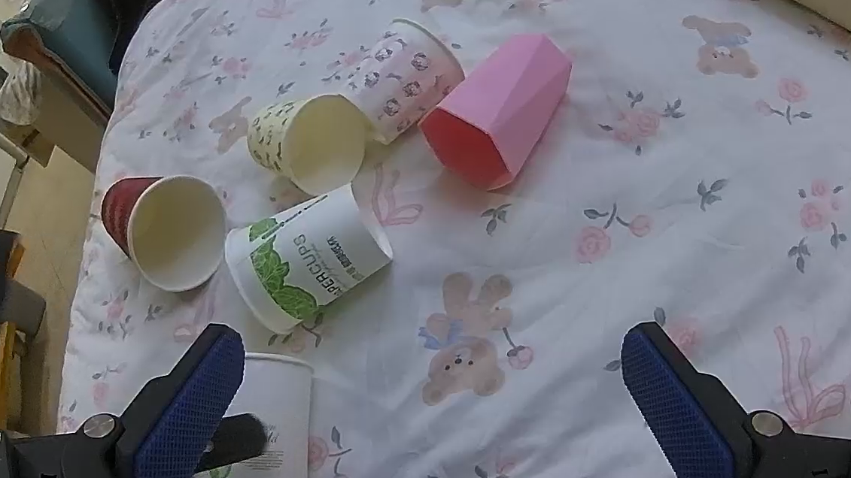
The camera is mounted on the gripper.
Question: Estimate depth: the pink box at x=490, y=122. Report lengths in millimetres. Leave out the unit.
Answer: 246

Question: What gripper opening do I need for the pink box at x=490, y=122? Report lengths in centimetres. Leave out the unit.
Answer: 5.6

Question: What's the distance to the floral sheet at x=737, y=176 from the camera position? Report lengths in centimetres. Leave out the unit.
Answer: 22.3

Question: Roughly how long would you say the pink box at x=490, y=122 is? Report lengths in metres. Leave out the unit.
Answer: 0.106

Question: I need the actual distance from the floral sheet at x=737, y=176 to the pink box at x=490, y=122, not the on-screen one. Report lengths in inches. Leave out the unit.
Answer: 5.8

